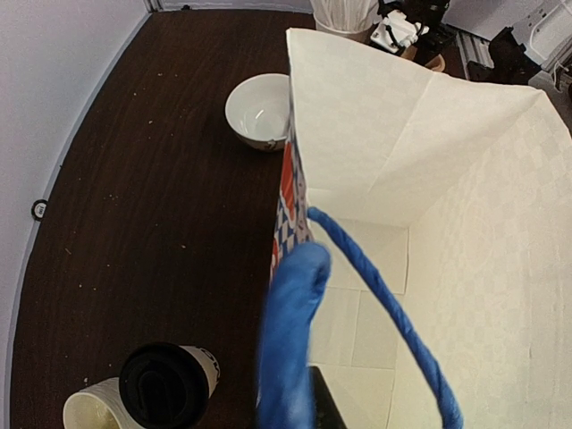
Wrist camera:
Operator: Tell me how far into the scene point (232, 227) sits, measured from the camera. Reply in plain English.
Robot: In this image, the depth of point (232, 227) is roughly 15.2 in.
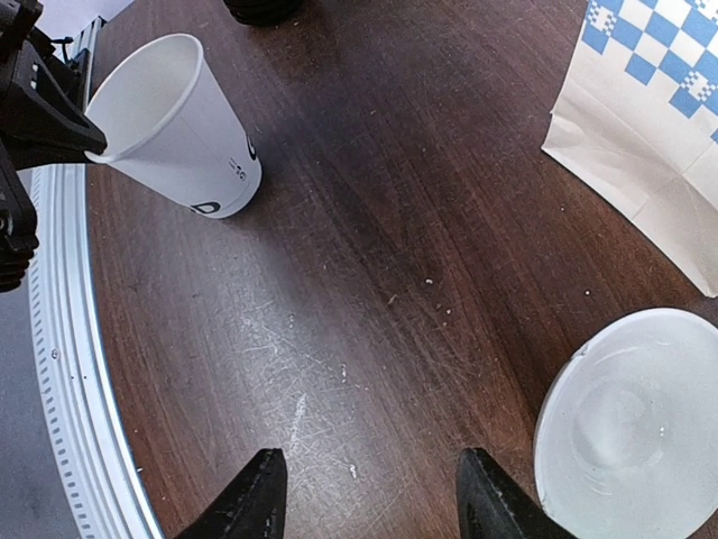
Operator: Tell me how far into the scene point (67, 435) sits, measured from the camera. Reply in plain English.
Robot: In this image, the depth of point (67, 435) is roughly 10.5 in.
